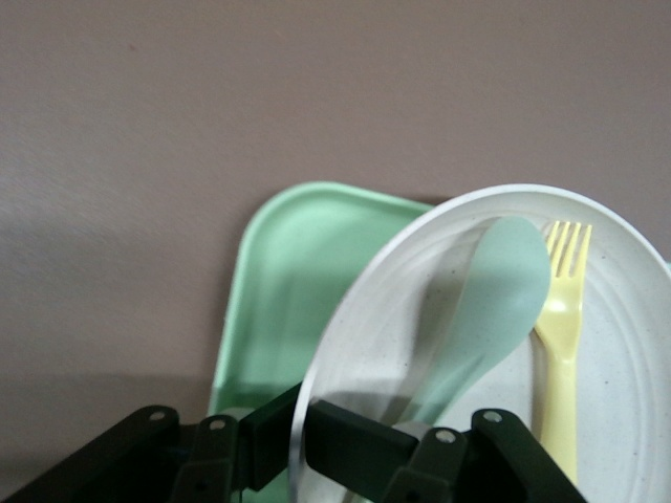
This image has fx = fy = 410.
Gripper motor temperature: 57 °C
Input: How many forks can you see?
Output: There is one fork.
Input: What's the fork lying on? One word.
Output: Plate
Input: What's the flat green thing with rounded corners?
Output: It's a green tray.
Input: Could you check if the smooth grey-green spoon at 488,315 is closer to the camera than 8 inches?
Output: yes
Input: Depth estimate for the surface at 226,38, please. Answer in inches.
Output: 7 inches
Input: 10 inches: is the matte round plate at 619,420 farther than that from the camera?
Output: no
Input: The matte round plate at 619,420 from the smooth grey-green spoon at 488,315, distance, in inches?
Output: 3 inches
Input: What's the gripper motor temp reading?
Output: 57 °C
